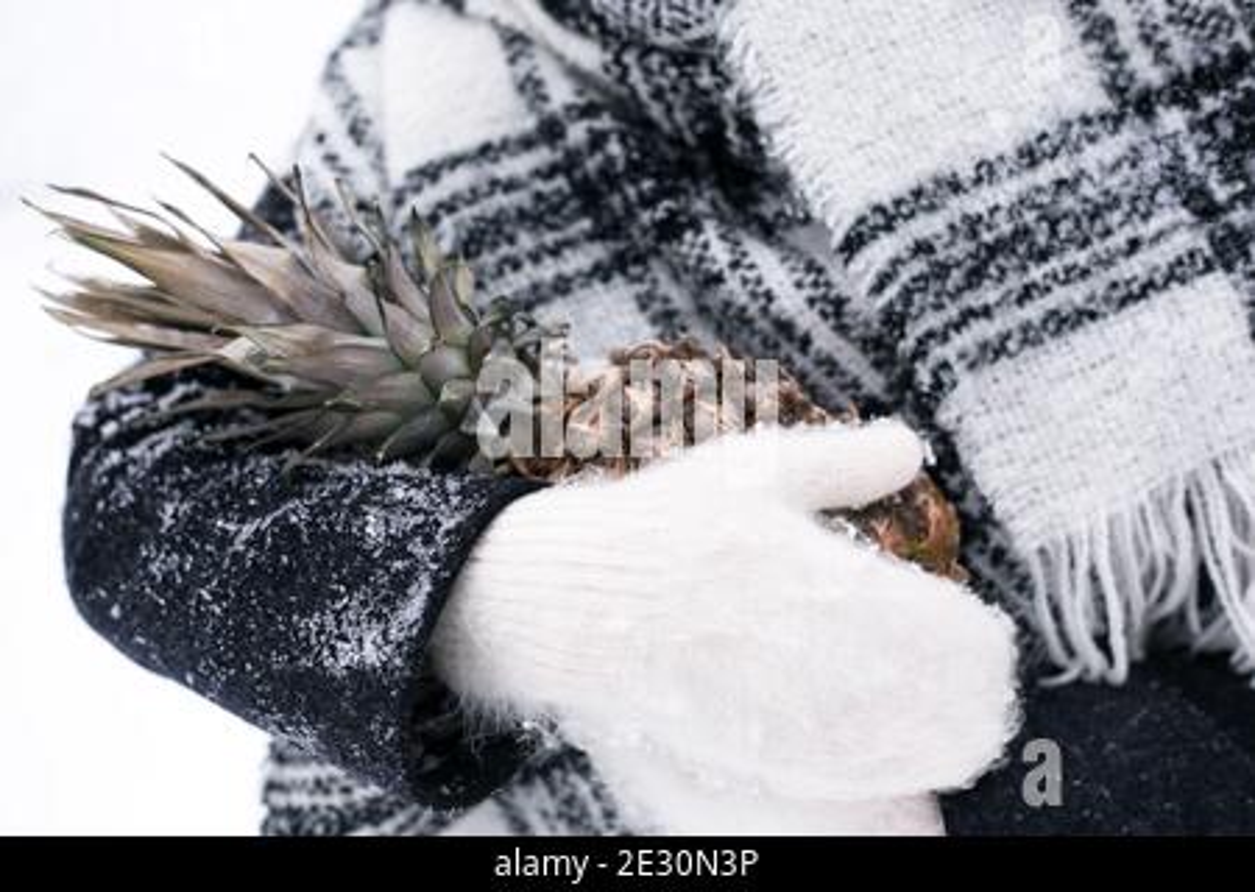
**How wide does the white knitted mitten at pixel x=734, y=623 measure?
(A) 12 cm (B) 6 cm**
A

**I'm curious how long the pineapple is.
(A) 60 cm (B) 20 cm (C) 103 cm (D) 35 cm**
D

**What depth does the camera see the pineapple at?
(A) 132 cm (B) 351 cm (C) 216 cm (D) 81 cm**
D

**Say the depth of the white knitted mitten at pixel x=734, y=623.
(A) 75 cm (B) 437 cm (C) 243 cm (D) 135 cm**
A

